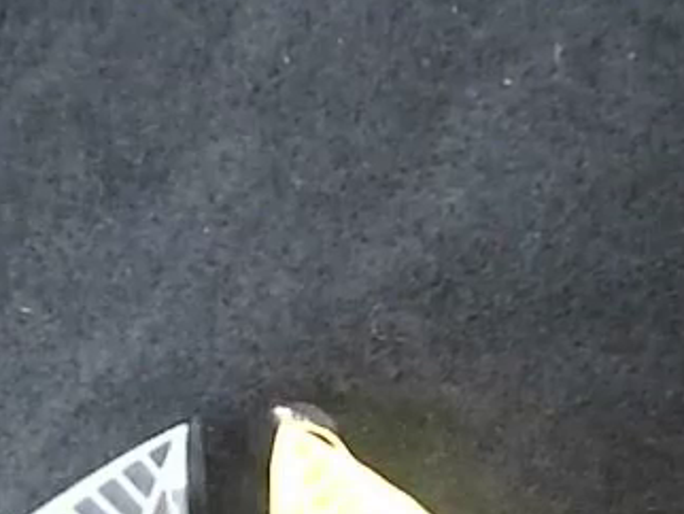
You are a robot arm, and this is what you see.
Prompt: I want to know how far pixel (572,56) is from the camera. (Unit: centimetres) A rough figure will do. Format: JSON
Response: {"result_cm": 13}

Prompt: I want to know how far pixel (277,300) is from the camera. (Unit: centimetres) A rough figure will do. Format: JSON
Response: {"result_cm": 13}

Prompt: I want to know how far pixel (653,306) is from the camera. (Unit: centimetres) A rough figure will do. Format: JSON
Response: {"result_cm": 13}

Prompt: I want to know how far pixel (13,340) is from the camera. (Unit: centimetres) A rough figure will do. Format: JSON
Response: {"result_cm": 12}

